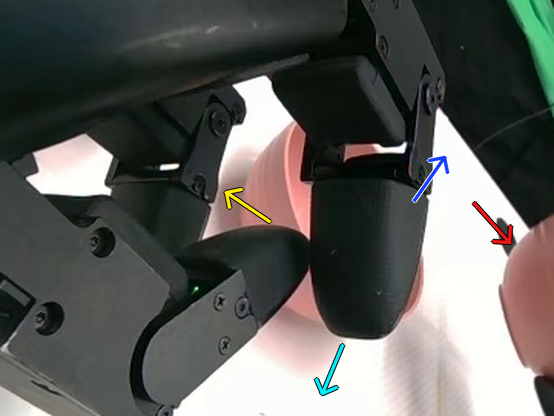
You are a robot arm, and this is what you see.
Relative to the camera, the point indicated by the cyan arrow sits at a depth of 324 mm.
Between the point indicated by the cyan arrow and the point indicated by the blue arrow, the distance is 363 mm.
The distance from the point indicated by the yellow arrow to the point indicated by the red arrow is 458 mm.
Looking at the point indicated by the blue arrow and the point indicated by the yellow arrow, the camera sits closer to the point indicated by the yellow arrow.
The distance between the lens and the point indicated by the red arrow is 677 mm.
